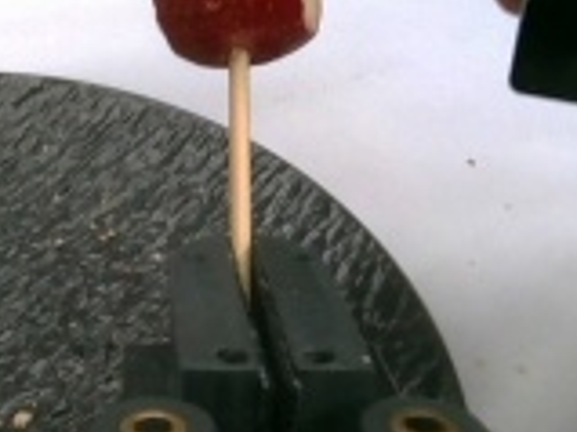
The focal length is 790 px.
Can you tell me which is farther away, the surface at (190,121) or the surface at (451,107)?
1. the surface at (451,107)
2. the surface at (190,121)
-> 1.
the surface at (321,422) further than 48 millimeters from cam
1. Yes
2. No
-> 1.
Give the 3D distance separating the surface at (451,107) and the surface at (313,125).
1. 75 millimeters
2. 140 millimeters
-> 1.
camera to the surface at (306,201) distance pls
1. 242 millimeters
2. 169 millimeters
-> 1.
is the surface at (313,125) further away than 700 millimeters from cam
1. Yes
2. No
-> 2.
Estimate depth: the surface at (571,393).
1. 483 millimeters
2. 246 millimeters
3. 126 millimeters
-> 2.
